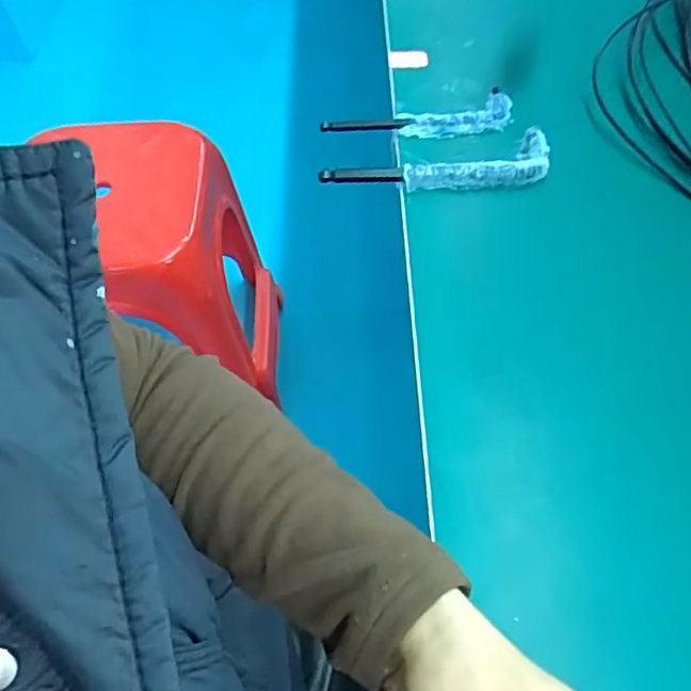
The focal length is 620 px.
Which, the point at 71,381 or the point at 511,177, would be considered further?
the point at 511,177

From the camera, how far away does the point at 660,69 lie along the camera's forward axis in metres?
0.550

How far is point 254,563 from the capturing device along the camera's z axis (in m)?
0.263

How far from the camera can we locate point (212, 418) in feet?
0.960

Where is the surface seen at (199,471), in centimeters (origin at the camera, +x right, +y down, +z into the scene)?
(-6.6, 5.7, 28.4)

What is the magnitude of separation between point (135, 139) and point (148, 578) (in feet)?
3.239

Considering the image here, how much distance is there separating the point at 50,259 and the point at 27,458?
39 mm

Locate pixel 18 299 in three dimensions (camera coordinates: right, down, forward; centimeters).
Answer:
(-6.1, -0.9, 11.7)

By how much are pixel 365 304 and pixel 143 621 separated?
1.216 meters

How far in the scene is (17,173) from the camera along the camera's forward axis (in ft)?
0.393

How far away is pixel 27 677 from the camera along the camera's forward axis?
0.420 ft

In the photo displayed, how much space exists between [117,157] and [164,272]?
289mm

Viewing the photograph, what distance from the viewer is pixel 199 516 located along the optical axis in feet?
0.905

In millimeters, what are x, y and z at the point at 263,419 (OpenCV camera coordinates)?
(-38, 34, 290)

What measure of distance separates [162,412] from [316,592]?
110 millimetres

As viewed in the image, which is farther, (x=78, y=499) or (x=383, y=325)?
(x=383, y=325)

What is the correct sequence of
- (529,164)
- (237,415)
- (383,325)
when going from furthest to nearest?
(383,325) → (529,164) → (237,415)

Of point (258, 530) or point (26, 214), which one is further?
point (258, 530)

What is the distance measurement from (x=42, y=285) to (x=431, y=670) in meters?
0.168

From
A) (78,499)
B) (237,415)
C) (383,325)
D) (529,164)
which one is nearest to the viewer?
(78,499)

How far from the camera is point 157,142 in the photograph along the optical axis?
99.4 centimetres

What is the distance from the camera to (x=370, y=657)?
22.9 centimetres

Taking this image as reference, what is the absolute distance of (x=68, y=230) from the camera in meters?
0.122
